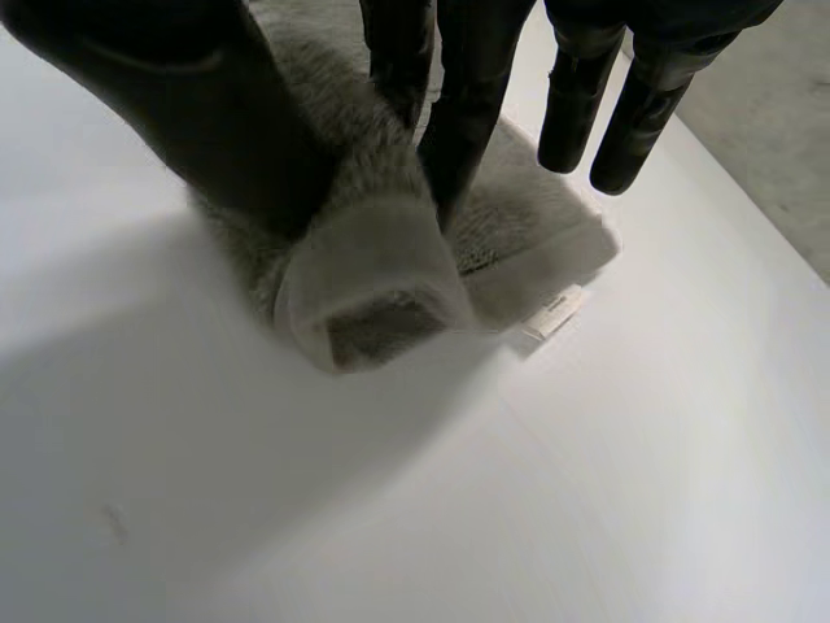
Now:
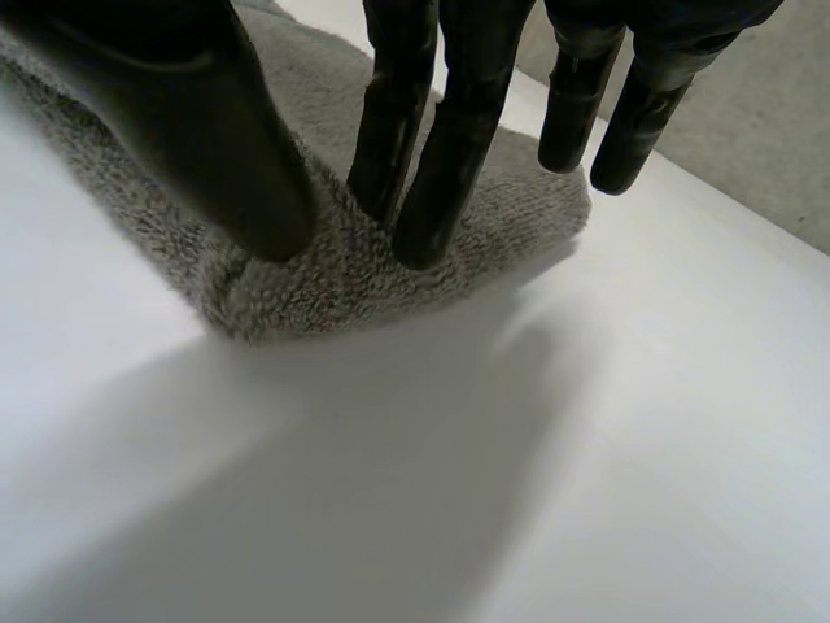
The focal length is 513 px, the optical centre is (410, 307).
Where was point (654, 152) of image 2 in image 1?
hidden
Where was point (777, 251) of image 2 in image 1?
[685, 161]
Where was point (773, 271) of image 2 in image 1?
[668, 174]
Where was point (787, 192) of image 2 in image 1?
[719, 110]
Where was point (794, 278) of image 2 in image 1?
[686, 186]
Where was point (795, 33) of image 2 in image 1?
out of view
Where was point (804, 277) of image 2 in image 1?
[697, 188]
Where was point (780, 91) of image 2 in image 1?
out of view
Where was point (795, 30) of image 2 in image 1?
out of view
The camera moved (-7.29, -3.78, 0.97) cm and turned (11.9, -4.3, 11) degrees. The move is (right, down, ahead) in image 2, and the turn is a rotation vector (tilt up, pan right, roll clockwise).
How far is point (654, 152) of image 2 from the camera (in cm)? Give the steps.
Match in image 1: hidden, so can't triangulate
Depth ≈ 60.2 cm
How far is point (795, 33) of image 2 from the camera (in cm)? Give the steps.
Match in image 1: out of view, so can't triangulate
Depth ≈ 51.4 cm
